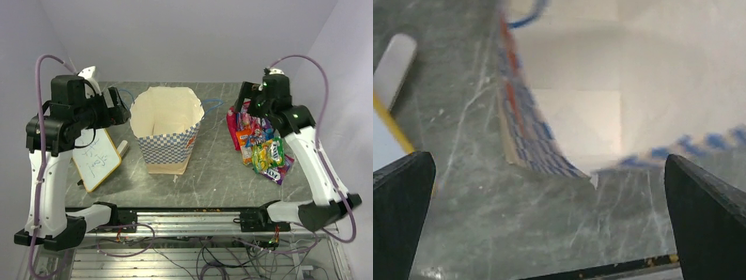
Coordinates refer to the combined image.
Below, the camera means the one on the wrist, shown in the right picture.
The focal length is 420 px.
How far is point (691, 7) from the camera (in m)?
0.472
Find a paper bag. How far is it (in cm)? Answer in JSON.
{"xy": [674, 13], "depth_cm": 50.2}
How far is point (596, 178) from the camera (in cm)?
55.4
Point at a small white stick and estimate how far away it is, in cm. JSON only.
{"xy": [394, 69], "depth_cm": 44.3}
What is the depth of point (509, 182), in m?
0.516
